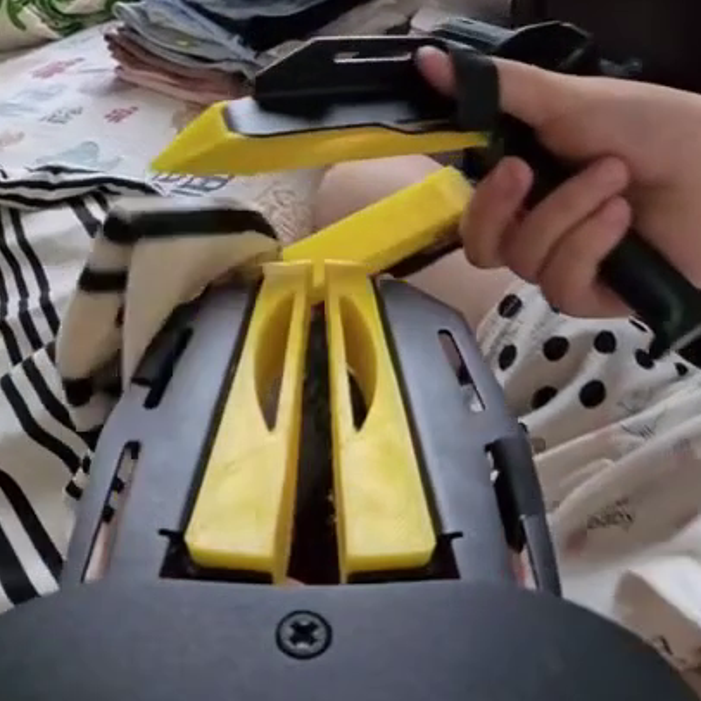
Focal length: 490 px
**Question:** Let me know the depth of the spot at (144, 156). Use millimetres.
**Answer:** 600 mm

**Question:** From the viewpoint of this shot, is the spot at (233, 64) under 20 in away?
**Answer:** nope

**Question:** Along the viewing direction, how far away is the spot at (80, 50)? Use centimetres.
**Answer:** 104.0 cm

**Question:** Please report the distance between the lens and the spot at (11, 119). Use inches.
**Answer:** 28.9 in

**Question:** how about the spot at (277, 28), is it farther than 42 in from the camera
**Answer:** nope

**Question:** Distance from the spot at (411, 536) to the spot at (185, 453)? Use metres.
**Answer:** 0.038 m

